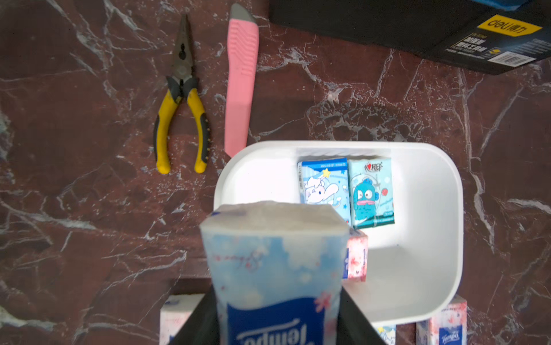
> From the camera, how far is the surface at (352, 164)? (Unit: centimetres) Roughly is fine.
22 centimetres
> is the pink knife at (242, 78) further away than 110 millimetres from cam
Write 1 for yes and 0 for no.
1
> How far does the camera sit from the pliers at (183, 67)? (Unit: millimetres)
208 millimetres
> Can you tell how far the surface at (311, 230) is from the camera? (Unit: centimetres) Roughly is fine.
6 centimetres
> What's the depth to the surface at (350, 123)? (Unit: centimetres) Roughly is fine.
25 centimetres
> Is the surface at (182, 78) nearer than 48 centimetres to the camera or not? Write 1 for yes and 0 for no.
1
